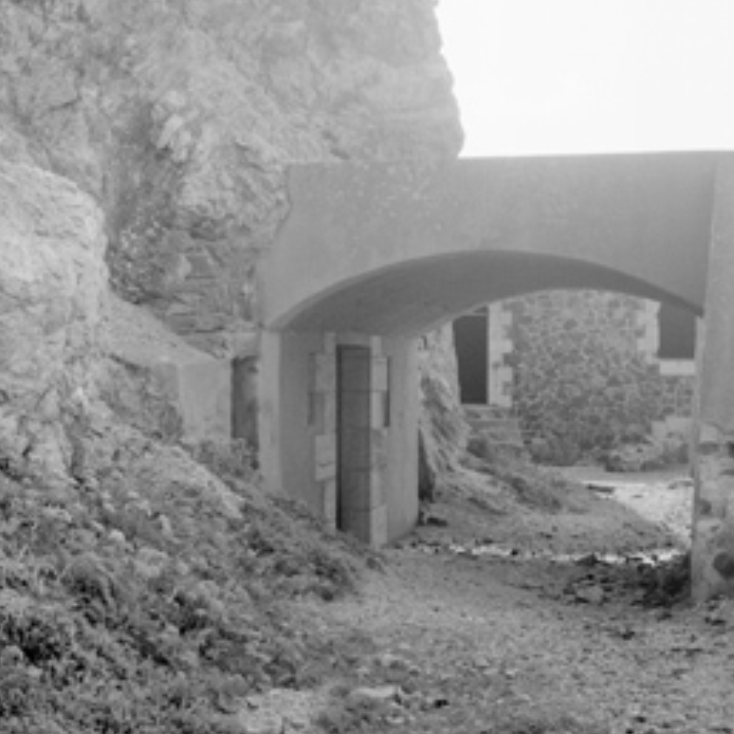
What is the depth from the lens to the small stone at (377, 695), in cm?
638.9
